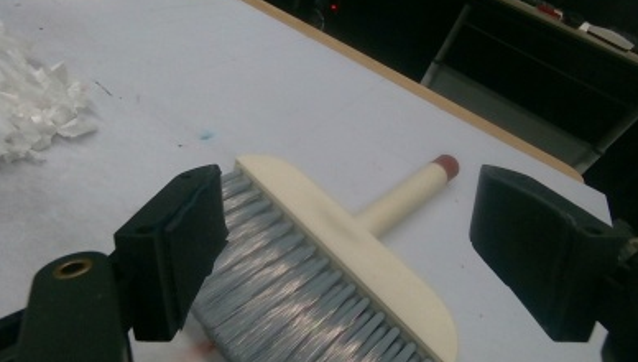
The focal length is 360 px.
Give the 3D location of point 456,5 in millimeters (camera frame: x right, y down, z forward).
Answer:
(567, -723, 1453)

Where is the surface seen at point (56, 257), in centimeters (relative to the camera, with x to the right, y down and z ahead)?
(-12.0, 3.5, 16.4)

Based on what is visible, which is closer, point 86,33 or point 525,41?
point 86,33

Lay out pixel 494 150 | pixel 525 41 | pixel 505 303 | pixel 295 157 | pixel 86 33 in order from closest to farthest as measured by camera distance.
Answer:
1. pixel 505 303
2. pixel 295 157
3. pixel 86 33
4. pixel 494 150
5. pixel 525 41

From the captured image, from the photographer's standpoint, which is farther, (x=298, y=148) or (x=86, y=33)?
(x=86, y=33)

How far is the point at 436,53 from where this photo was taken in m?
1.572

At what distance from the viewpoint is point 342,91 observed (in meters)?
0.386

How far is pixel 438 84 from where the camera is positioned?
64.24 inches

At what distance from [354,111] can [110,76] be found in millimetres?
215

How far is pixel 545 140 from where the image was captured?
1.528m

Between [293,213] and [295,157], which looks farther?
[295,157]

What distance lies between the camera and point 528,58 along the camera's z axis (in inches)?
55.20

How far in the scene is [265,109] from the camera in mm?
311

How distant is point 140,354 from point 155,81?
218 mm

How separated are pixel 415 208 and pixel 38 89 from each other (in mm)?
269

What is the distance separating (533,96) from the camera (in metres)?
1.463

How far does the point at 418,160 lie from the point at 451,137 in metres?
0.082

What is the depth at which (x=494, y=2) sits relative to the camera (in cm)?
98.0

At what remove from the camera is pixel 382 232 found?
241 mm

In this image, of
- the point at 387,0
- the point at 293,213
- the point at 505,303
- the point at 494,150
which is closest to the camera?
the point at 293,213

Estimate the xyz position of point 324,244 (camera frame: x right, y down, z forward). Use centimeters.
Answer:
(0.3, 3.4, 19.2)

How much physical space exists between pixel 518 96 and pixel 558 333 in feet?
5.488

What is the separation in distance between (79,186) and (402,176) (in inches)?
9.00
